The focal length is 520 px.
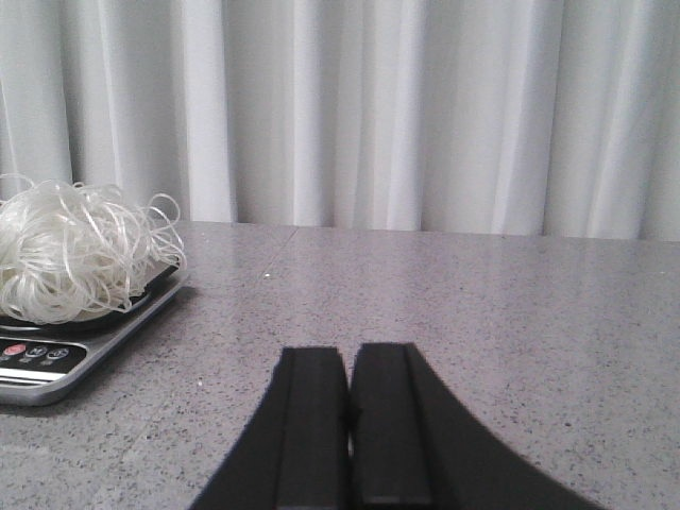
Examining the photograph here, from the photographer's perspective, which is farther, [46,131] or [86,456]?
[46,131]

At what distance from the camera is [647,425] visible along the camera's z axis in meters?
0.305

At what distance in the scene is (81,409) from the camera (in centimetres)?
31.1

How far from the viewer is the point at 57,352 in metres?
0.332

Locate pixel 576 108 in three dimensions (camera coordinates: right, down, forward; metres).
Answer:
(0.302, -0.169, 0.666)

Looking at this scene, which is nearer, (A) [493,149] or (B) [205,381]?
(B) [205,381]

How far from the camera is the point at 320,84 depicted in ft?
2.241

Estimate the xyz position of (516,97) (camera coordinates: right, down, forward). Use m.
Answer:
(0.224, -0.181, 0.655)

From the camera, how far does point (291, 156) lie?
72.7 cm

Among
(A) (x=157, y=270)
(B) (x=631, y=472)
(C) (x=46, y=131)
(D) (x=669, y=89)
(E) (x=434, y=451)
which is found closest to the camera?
(E) (x=434, y=451)

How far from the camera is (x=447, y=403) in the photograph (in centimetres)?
8.5

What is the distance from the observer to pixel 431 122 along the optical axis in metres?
0.691

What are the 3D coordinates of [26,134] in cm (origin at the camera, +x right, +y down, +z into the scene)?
(-43.1, -15.0, 73.2)

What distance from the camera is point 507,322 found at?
43.6cm

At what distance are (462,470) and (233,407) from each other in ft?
0.879

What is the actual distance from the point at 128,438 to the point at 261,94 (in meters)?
0.526

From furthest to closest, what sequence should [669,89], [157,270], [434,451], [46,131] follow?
[46,131] > [669,89] > [157,270] > [434,451]

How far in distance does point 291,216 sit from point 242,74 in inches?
7.91

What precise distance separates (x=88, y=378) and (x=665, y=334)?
43.1 cm

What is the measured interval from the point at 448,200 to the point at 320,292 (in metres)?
0.307

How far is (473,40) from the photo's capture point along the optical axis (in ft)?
2.160

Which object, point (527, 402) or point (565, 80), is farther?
point (565, 80)
